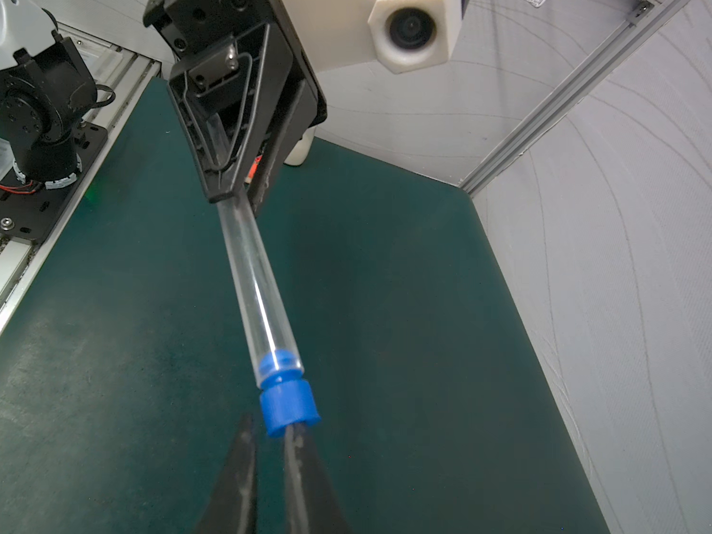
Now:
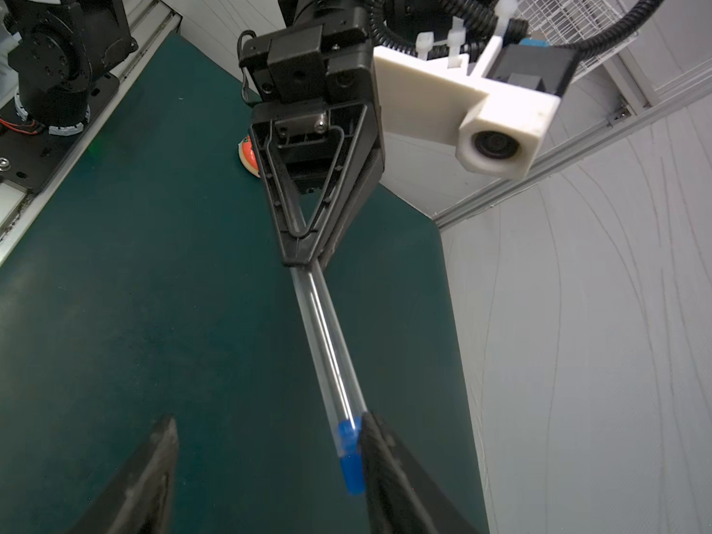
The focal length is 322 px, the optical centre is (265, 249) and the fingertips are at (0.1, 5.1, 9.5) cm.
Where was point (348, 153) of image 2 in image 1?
[258, 75]
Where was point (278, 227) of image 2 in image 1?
[201, 168]
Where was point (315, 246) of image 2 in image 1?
[236, 174]
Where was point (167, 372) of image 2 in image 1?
[182, 388]
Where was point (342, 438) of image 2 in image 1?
[261, 372]
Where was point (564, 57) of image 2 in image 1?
out of view
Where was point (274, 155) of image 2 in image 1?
[194, 104]
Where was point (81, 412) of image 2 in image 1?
[100, 440]
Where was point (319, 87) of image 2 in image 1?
[223, 23]
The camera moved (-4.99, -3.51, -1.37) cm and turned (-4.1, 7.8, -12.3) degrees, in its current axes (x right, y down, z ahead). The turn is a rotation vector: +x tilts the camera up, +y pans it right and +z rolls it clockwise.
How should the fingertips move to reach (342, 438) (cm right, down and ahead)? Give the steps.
In image 1: (261, 372)
Lens distortion: small
Corrected for the turn = (261, 372) rotated by (4.1, -7.8, 12.3) degrees = (194, 340)
Disparity in x = 194 - 342 = -148 px
Pixels from centre = 194 - 265 = -71 px
Depth = (focal length × move right - pixels from centre × move ahead) / disparity = (322 × (-4.99) - (-71) × (-1.37)) / (-148) = (-1606.78 - 97.27) / (-148) = -1704.05 / (-148) = 11.5 cm
Right of the camera ≈ 2.7 cm
Down from the camera ≈ 6.3 cm
Offset = (right, down, depth) - fingertips = (2.7, 6.3, 11.5) - (0.1, 5.1, 9.5) = (2.6, 1.2, 2.0) cm
Is that point where the fingertips would close? no
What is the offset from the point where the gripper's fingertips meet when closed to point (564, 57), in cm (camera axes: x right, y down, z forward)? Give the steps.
In image 1: out of view, so can't triangulate
Estimated depth ≈ 14.9 cm
Right of the camera ≈ 13.9 cm
Down from the camera ≈ -8.3 cm
Offset = (right, down, depth) - fingertips = (13.9, -8.3, 14.9) - (0.1, 5.1, 9.5) = (13.8, -13.4, 5.4) cm
Is that point where the fingertips would close? no
